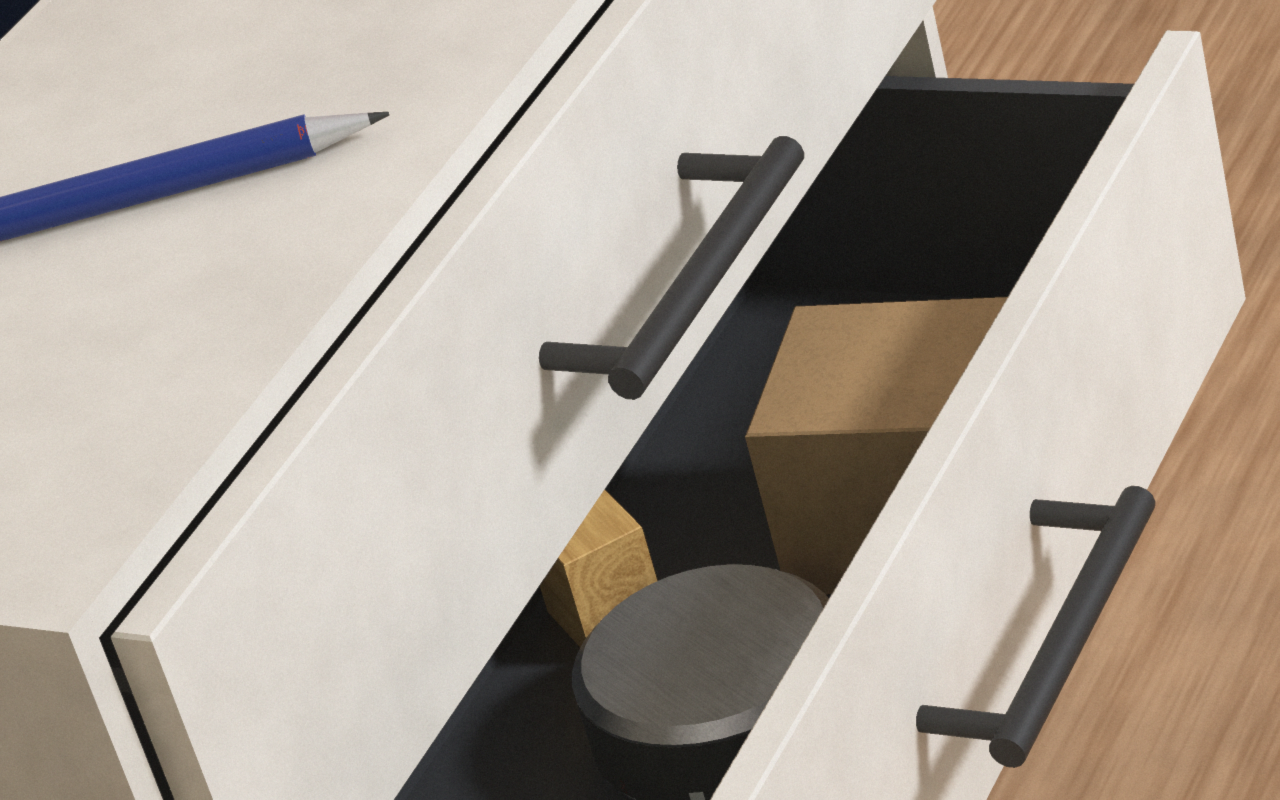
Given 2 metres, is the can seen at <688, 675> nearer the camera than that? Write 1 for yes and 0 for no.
1
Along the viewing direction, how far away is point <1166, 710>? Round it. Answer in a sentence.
From the lens, point <1166, 710> is about 1.4 metres away.
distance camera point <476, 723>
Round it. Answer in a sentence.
Relative to the camera, point <476, 723> sits at a depth of 1.2 metres.
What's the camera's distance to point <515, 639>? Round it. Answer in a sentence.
Seen from the camera, point <515, 639> lies at a depth of 1.3 metres.
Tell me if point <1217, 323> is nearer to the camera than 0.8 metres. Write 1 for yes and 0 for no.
0
